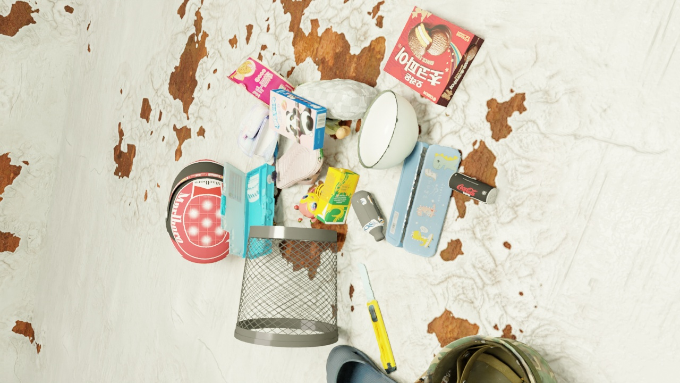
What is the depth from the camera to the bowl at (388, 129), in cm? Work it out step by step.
Edges: (388, 90), (388, 168)
True span across the view ≈ 14.9 cm
Span in the image = 168 - 90 = 78 px
Focal length ≈ 490 px
Depth = focal length · true span / span in the image = 490 · 14.9 / 78 = 93.6 cm
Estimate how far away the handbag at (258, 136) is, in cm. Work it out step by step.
Edges: (264, 104), (265, 161)
True span across the view ≈ 14.2 cm
Span in the image = √((265 - 264)² + (161 - 104)²) = 57 px
Depth = focal length · true span / span in the image = 490 · 14.2 / 57 = 122.1 cm
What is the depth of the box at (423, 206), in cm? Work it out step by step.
Edges: (437, 144), (407, 251)
True span across the view ≈ 20.8 cm
Span in the image = √((437 - 407)² + (251 - 144)²) = 111 px
Depth = focal length · true span / span in the image = 490 · 20.8 / 111 = 91.8 cm
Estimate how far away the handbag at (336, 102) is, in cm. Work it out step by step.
Edges: (295, 87), (370, 104)
True span across the view ≈ 16.4 cm
Span in the image = √((370 - 295)² + (104 - 87)²) = 77 px
Depth = focal length · true span / span in the image = 490 · 16.4 / 77 = 104.4 cm
